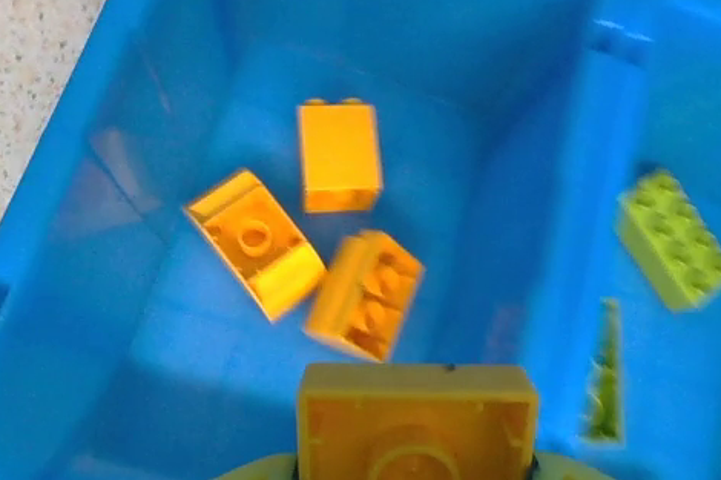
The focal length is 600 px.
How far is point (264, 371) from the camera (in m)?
0.259
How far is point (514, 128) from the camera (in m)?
0.250
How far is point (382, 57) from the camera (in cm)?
27.8
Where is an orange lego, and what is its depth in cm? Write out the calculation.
Position in the image: (238, 216)
Edges: (216, 187), (302, 297)
Size in the image = √((302 − 216)² + (297 − 187)²) = 140 px
Real size ≈ 5.9 cm
Distance from the camera = focal length × real size / size in the image = 600 × 5.9 / 140 = 25.3 cm
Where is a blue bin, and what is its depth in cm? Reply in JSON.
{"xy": [534, 65], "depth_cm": 24.2}
